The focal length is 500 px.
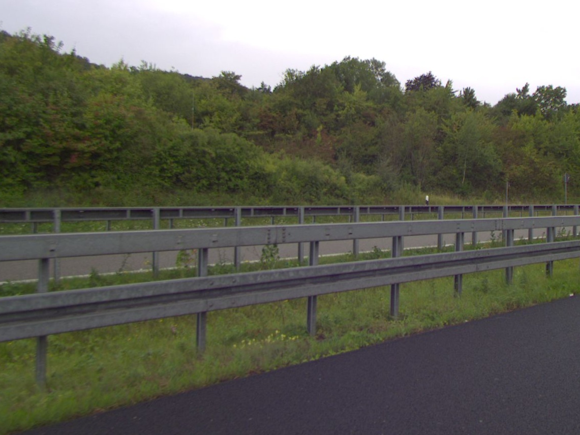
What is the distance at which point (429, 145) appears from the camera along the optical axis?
5339 cm

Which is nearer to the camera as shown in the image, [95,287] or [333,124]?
[95,287]

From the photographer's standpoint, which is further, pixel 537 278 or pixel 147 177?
pixel 147 177

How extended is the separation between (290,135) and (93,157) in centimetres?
3408

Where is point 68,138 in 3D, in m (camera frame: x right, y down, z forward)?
(-8.07, -2.82, 19.91)

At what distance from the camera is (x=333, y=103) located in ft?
199

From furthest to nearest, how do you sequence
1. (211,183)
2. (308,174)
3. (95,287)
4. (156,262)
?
(308,174), (211,183), (156,262), (95,287)

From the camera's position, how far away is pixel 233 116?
5409cm

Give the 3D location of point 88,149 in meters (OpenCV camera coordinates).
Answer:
(-7.51, -2.50, 20.27)

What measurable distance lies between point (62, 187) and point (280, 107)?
3931 cm

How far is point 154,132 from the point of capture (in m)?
22.5

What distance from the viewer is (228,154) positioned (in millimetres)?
23737

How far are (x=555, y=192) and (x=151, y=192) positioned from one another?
171ft

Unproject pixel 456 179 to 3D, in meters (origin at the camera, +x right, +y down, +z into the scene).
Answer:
(18.94, -4.14, 55.25)

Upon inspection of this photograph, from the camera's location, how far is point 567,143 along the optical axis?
61197mm

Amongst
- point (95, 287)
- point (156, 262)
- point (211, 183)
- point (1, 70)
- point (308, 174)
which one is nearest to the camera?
point (95, 287)

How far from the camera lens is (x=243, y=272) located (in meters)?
8.68

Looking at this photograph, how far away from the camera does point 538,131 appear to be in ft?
204

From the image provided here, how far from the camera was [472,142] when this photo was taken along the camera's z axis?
2208 inches

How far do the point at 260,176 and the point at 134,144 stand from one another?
572cm

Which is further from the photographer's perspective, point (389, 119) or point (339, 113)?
point (339, 113)

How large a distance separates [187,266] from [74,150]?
13.7m

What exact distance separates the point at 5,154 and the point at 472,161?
151ft
